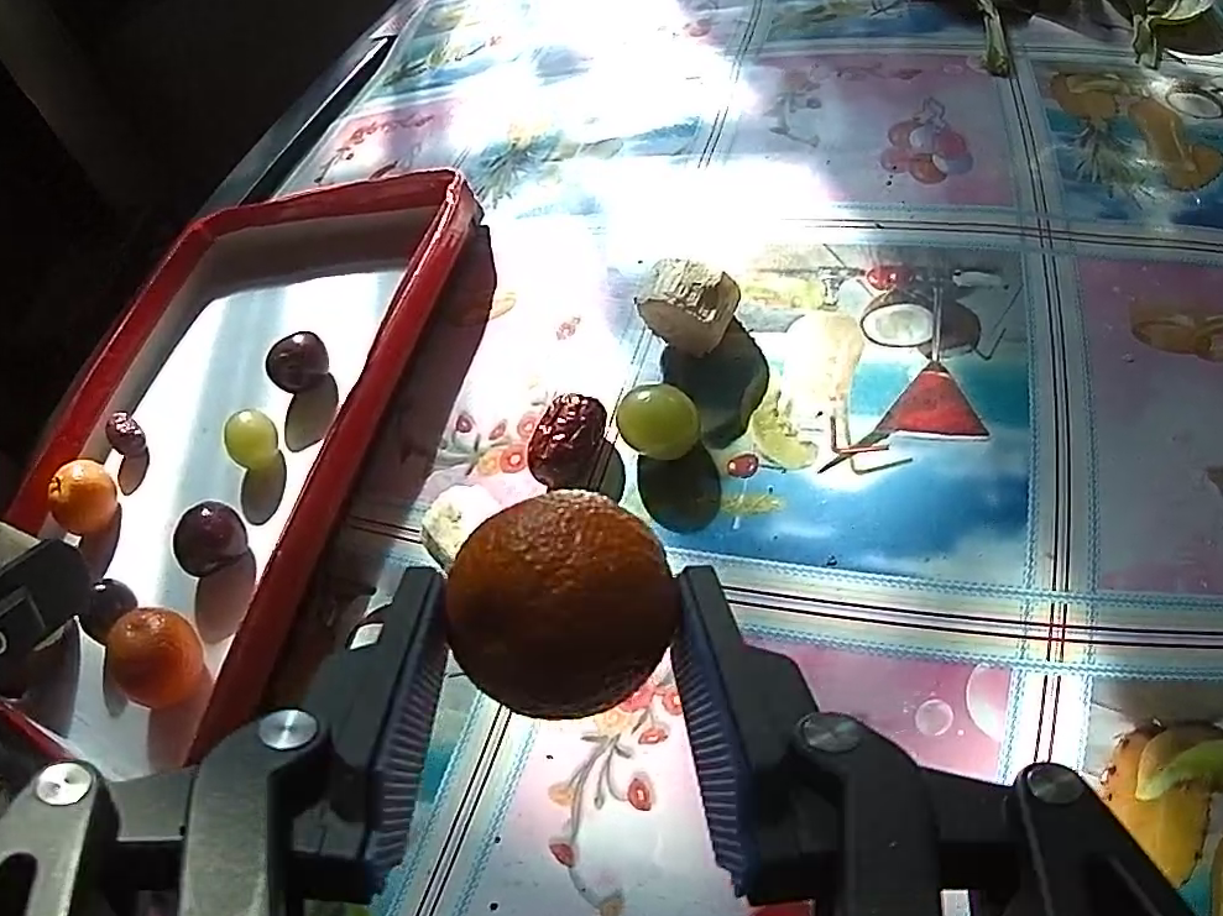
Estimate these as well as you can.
1. If this image were displayed mirrored, would the part of the tray at 353,262 show up on the right or left half?
[1] left
[2] right
2
2. When a scanner sweeps this picture from top to bottom, does it reach the orange at 559,591 later than the green grape at 656,418?
[1] yes
[2] no
1
3. Moving the green grape at 656,418 and the orange at 559,591 only sideways so that one eclipses the other as seen from the camera, which gets eclipsed, the orange at 559,591 or the green grape at 656,418?
[1] the green grape
[2] the orange
1
4. If a radar at the camera scanned the scene, which of the green grape at 656,418 or the orange at 559,591 would give the shorter echo delay?
[1] the orange
[2] the green grape
1
5. Scanning the photo from top to bottom, which of the orange at 559,591 or the green grape at 656,418 would you reach last?
[1] the green grape
[2] the orange
2
